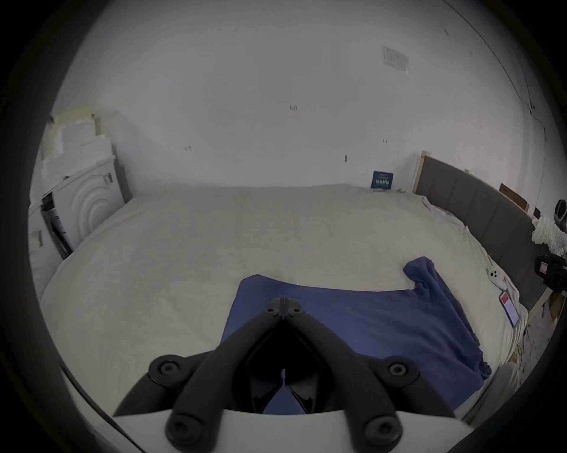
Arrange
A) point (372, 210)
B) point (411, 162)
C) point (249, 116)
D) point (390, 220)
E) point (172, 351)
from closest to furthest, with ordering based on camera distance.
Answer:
point (172, 351) < point (390, 220) < point (372, 210) < point (249, 116) < point (411, 162)

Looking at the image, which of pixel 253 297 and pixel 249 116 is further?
pixel 249 116

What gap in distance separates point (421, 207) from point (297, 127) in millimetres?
854

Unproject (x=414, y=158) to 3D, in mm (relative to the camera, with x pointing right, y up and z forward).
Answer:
(976, 511, 932)

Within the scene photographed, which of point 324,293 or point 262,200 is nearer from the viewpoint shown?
point 324,293

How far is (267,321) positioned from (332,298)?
299 millimetres

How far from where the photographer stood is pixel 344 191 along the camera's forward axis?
909 millimetres

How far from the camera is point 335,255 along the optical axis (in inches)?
18.18

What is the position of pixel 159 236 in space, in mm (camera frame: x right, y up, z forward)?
(-463, -34, 509)

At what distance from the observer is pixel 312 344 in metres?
0.063

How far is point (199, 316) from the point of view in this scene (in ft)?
0.957

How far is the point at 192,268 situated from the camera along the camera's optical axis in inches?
15.72

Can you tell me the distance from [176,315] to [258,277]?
213 mm

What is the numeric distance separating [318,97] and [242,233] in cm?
84.8

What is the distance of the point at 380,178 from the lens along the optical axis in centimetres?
102.5

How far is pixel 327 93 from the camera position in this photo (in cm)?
73.2

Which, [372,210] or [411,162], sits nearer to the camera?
[372,210]

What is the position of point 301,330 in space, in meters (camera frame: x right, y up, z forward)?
(0.009, -0.052, 0.074)

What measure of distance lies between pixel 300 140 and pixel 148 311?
1.021 m

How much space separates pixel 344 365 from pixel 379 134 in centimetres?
119.5

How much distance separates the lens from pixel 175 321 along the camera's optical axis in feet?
0.890

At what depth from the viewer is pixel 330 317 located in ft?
0.979

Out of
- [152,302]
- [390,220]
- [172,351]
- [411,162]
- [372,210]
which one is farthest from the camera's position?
[411,162]
